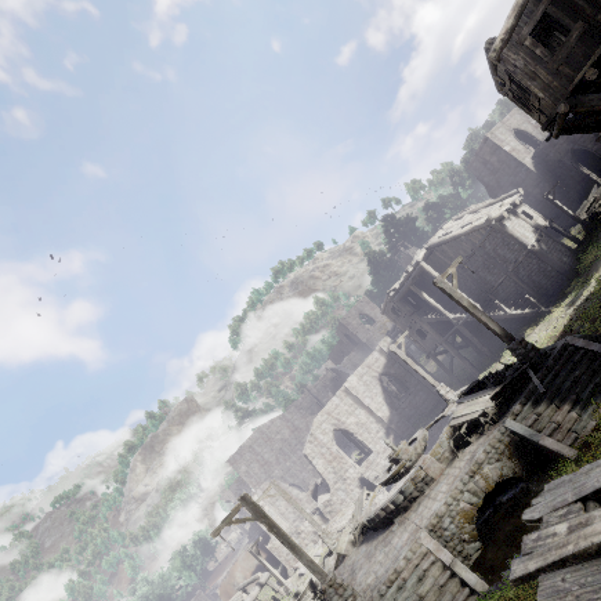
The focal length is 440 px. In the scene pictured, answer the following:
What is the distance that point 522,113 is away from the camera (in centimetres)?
4226

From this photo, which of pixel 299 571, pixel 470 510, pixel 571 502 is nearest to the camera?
pixel 571 502

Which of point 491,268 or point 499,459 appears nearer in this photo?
point 499,459

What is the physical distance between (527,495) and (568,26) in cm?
1358

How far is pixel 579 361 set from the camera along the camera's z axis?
13378 mm

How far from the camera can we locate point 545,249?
28822mm

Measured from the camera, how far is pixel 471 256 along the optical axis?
31.9 meters

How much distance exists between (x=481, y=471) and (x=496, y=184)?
36762 mm

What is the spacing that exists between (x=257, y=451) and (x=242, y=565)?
15132 mm

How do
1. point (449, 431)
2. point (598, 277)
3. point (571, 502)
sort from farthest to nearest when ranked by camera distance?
point (598, 277), point (449, 431), point (571, 502)

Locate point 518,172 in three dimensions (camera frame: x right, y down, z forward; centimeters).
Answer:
(2040, -1180, 3998)

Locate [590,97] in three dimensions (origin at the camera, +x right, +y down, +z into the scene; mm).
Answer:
(8437, -5840, 12418)

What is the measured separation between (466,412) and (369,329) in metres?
51.5

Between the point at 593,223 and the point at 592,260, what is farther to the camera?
the point at 593,223

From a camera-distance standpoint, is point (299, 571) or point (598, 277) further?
point (299, 571)

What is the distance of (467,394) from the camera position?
58.5 ft

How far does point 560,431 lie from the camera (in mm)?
12077

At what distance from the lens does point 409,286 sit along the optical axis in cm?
3439

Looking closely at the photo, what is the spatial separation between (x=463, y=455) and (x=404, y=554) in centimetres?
428

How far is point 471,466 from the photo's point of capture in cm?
1281

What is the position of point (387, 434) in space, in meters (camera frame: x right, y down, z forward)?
(7.96, 12.06, 38.29)

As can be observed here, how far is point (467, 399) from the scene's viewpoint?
53.4ft

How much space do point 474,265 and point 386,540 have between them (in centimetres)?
2275
